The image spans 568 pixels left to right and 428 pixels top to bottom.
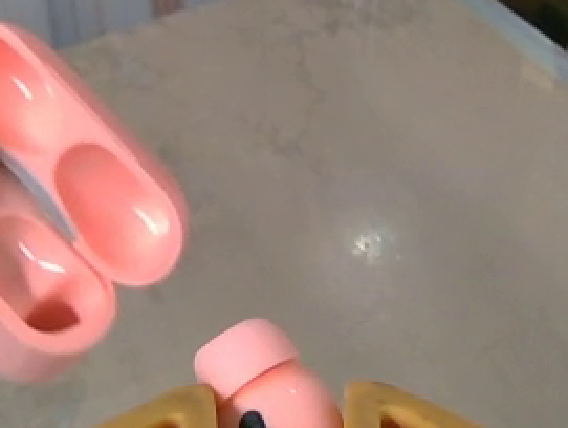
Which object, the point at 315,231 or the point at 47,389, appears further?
the point at 315,231

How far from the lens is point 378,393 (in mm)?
92

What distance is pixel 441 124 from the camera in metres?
0.678

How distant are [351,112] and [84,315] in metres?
0.553

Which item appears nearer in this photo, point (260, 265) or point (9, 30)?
point (9, 30)

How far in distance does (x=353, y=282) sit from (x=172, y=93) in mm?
237

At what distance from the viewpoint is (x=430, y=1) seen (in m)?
0.797

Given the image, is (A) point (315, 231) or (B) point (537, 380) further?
(A) point (315, 231)

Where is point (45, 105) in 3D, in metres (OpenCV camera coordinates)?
(-0.042, -0.019, 0.145)

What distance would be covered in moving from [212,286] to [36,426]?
14.1cm

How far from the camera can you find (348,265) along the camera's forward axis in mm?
580

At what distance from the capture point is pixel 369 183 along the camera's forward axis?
2.070 ft

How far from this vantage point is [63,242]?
14.8 cm

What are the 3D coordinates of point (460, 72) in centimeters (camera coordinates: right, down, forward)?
(15.6, -12.6, 72.5)

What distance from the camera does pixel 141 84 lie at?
69.8 cm

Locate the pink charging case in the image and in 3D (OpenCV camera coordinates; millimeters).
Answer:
(45,261), at (-43, 8, 148)

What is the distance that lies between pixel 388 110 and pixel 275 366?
611 millimetres

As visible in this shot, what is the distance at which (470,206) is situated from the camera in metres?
0.620
